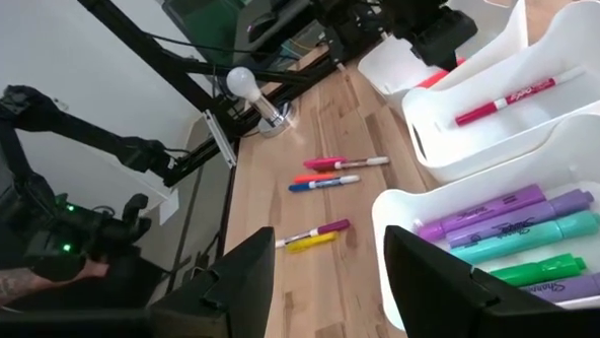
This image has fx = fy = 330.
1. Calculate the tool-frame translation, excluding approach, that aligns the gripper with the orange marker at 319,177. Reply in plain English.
You'd move 1.7 cm to the right and 12.1 cm down.
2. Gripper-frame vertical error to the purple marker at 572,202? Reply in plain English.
Go 5.7 cm down.
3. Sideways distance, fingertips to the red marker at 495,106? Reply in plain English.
Around 21.8 cm to the right.
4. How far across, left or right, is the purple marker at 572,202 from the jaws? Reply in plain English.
Around 21.6 cm to the right.
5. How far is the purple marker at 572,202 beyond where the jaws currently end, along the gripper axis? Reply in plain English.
Roughly 15.6 cm.
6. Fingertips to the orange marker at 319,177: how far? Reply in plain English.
I estimate 41.8 cm.
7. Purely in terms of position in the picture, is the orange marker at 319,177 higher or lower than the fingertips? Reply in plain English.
The orange marker at 319,177 is higher in the picture.
